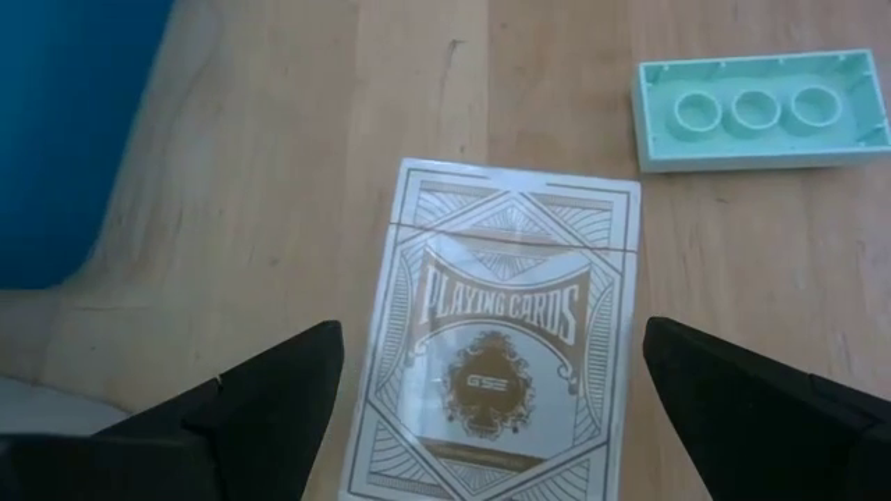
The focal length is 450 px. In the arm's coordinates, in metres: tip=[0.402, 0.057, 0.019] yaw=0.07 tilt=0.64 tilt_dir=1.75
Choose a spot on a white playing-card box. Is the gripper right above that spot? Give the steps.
White playing-card box: at (496, 327)
Going straight down, the gripper lands at: (490, 343)
Error right in the image ≈ 0.001 m
Error up in the image ≈ 0.005 m
Image right, in the arm's axes = (cos(yaw), sin(yaw)) = (cos(0.07), sin(0.07)) = (0.998, 0.070)
Image up, in the arm's axes = (-sin(yaw), cos(yaw)) = (-0.070, 0.998)
Move = error right × image right + error up × image up = 0.001 × (0.998, 0.070) + 0.005 × (-0.070, 0.998) = (0.001, 0.005) m
Target = tip + move = (0.402, 0.057) + (0.001, 0.005) = (0.403, 0.062) m
Distance to move = √(0.001² + 0.005²) = 0.005 m
Lined up (within 0.02 m)? 0.005 < 0.02, so yes
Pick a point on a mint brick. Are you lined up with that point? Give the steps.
Mint brick: at (759, 113)
Going straight down, the gripper lands at: (490, 343)
Error right in the image ≈ 0.079 m
Error up in the image ≈ 0.064 m
Image right, in the arm's axes = (cos(yaw), sin(yaw)) = (cos(0.07), sin(0.07)) = (0.998, 0.070)
Image up, in the arm's axes = (-sin(yaw), cos(yaw)) = (-0.070, 0.998)
Move = error right × image right + error up × image up = 0.079 × (0.998, 0.070) + 0.064 × (-0.070, 0.998) = (0.074, 0.069) m
Target = tip + move = (0.402, 0.057) + (0.074, 0.069) = (0.476, 0.126) m
Distance to move = √(0.074² + 0.069²) = 0.101 m
Lined up (within 0.02 m)? 0.101 ≥ 0.02, so no
